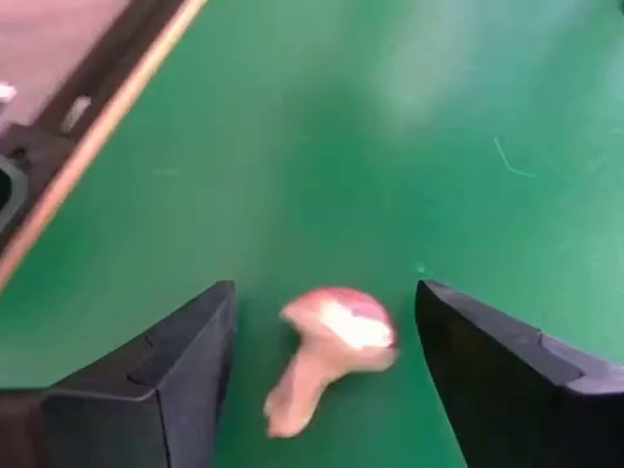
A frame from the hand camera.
(1) Calculate the distance from the bench at (x=533, y=155) to the pink mushroom at (x=330, y=341). I need it in centimeters.
Solution: 9.5
(2) Based on this photo, what's the distance between the point at (x=328, y=204) and the point at (x=12, y=355) in centimeters?
Solution: 9.4
(3) How much further from the lens than the pink mushroom at (x=330, y=341) is the bench at (x=533, y=155) in centimeters?
Solution: 4.5
(4) Who's farther from the camera here, the point at (x=528, y=196) or the point at (x=40, y=306)?
Solution: point at (x=528, y=196)
(5) How far away does the point at (x=98, y=125) sit from the point where this was shot in centimeters?
Solution: 13.4
